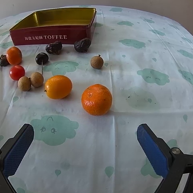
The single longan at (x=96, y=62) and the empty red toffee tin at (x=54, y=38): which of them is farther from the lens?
empty red toffee tin

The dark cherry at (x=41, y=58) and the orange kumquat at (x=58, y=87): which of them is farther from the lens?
dark cherry

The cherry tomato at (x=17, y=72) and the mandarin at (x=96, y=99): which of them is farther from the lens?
cherry tomato

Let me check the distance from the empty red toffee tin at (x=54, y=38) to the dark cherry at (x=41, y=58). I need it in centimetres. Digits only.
8.0

